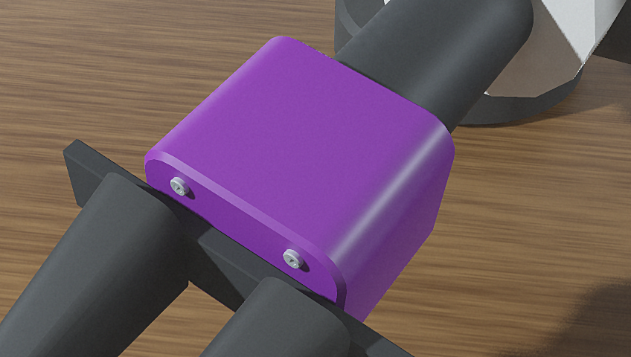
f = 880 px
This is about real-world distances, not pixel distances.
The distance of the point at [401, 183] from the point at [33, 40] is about 34.4 cm.
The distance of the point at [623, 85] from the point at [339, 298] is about 32.1 cm.
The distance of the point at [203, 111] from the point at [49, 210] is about 20.1 cm.
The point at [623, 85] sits 47.3 cm from the camera.
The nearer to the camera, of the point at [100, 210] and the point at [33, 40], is the point at [100, 210].
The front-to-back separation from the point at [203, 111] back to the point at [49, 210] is 17.6 cm.
